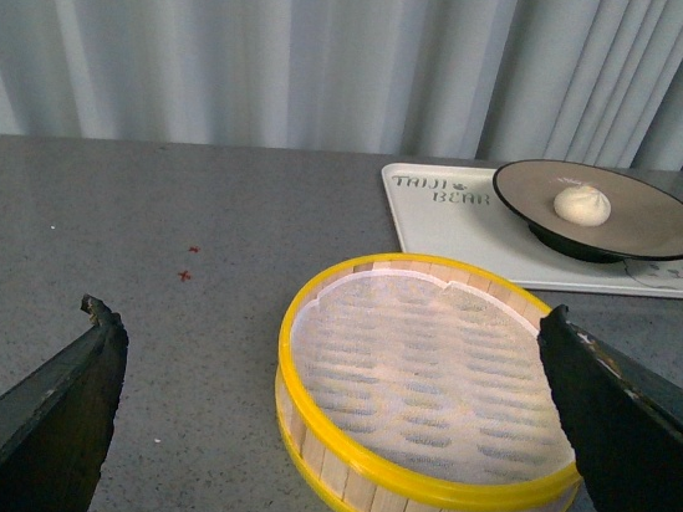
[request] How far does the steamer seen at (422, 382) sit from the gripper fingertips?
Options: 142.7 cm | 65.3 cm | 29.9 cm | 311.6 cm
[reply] 29.9 cm
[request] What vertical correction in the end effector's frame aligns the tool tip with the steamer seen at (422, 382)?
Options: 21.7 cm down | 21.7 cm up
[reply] 21.7 cm down
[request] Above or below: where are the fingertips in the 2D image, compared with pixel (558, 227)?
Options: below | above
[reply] below
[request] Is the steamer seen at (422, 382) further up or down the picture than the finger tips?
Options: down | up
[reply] down
